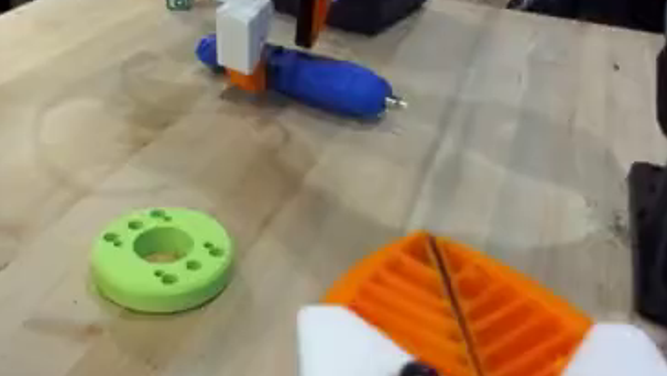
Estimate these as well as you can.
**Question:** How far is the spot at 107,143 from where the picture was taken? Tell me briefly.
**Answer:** 21.5 in from the camera.

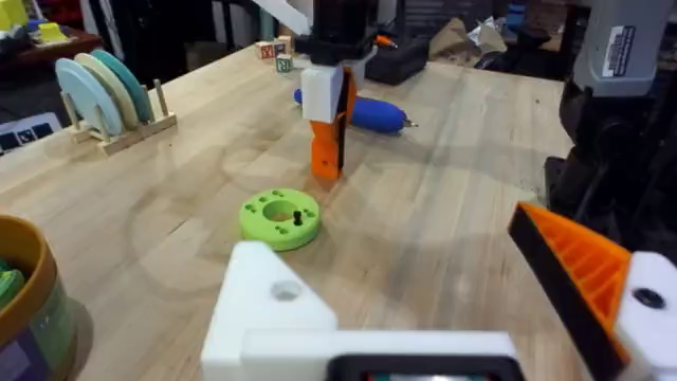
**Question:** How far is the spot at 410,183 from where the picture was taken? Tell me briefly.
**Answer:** 19.9 in from the camera.

